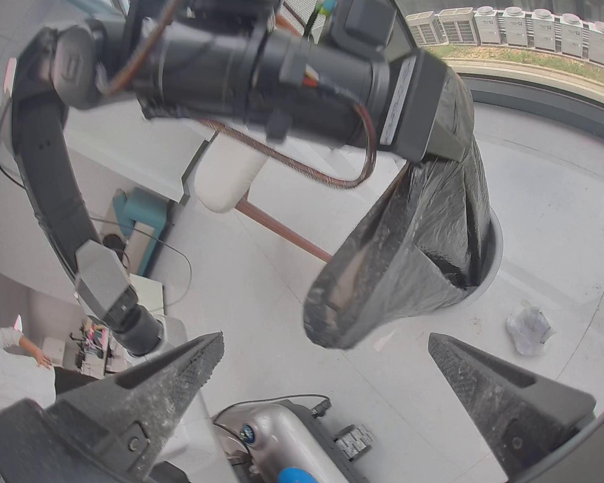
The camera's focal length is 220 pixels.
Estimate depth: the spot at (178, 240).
215.3 cm.
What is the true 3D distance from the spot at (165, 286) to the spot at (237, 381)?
155.5 cm.
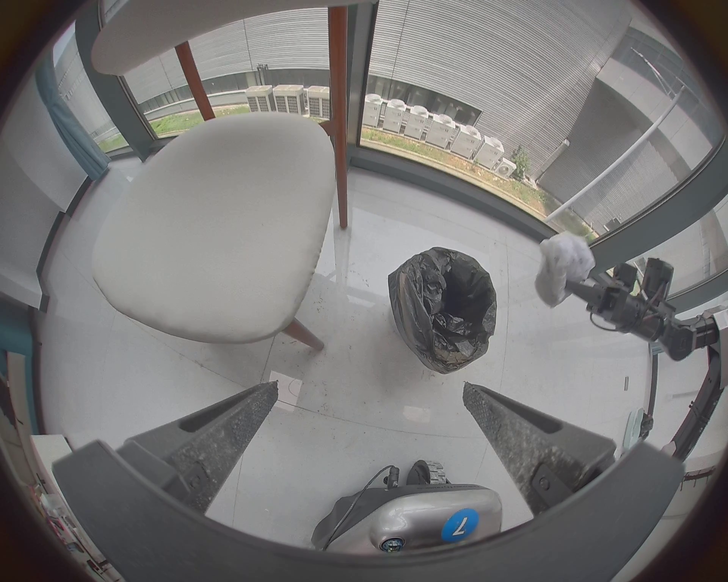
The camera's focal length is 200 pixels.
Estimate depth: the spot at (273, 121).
22.4 cm.
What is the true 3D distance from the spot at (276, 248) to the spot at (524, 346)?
90.8 cm.
